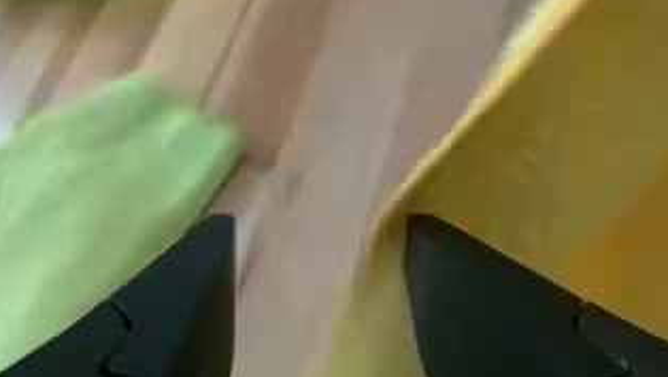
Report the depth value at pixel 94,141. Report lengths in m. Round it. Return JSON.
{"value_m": 0.30}
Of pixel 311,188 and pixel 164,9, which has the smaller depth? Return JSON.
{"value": "pixel 311,188"}
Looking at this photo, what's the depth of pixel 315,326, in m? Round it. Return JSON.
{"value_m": 0.25}
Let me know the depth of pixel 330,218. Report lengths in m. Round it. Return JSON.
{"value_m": 0.27}
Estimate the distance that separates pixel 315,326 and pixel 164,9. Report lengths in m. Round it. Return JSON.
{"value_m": 0.20}
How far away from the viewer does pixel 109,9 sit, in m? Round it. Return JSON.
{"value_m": 0.37}
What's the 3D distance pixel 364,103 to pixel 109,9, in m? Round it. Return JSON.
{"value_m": 0.17}
